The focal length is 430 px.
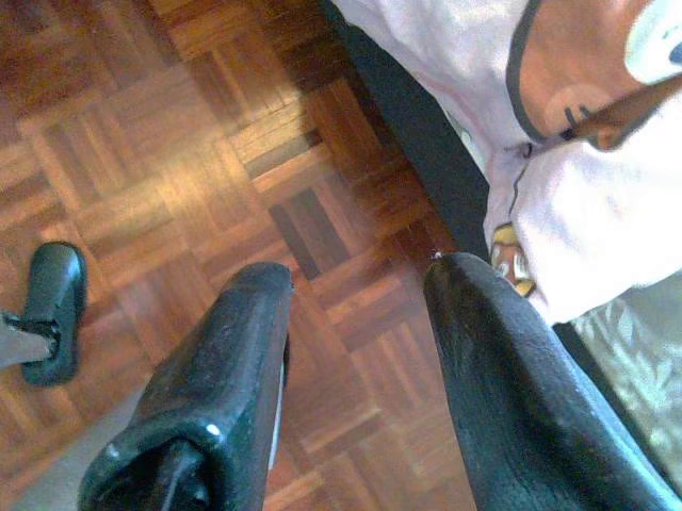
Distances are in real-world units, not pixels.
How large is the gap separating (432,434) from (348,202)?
0.418 m

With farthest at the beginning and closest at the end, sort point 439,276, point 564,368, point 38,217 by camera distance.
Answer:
1. point 38,217
2. point 439,276
3. point 564,368

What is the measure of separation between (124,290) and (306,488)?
0.432 m

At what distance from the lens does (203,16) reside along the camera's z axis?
2.148 feet

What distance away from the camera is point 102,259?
63.9cm

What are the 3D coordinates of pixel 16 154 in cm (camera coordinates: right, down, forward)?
(-46.6, -14.4, 62.2)

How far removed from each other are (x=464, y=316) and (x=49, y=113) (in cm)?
73.9

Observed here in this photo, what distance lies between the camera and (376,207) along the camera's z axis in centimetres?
70.0

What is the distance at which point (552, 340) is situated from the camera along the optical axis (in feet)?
0.214

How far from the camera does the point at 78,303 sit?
633 mm

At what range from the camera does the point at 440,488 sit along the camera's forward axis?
0.724 meters

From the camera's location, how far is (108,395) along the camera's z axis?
2.115 feet

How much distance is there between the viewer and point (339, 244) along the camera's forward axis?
0.692m

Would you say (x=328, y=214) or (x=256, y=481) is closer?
(x=256, y=481)

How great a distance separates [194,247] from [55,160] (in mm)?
237

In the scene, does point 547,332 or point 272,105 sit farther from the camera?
point 272,105

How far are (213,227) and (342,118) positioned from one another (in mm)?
271

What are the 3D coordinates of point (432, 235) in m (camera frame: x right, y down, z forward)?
(0.164, -0.028, 0.713)

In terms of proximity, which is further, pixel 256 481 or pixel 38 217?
pixel 38 217

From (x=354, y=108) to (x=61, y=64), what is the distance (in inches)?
17.44

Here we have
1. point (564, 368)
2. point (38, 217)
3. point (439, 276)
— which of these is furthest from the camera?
point (38, 217)

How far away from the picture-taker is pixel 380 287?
2.303 ft

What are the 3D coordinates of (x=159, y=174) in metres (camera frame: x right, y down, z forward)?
(-0.268, -0.120, 0.649)
